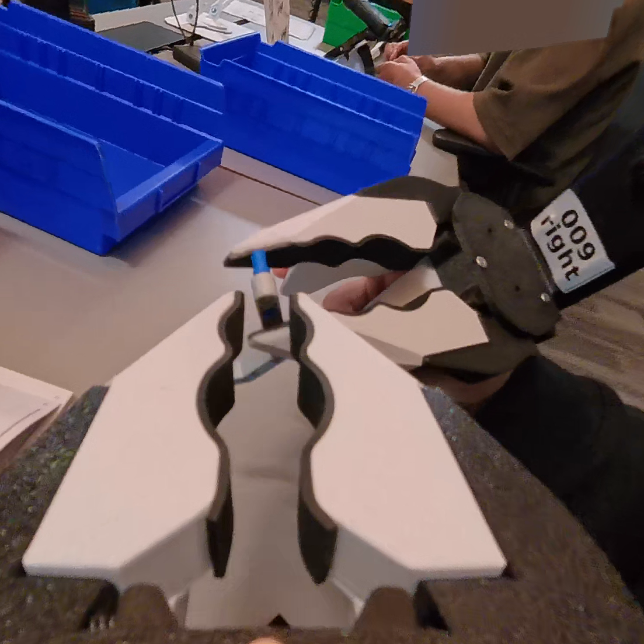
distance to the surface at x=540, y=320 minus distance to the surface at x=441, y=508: 15.0 centimeters.
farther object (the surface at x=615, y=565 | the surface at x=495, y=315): The surface at x=615, y=565.
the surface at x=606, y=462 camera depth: 29.7 centimeters.
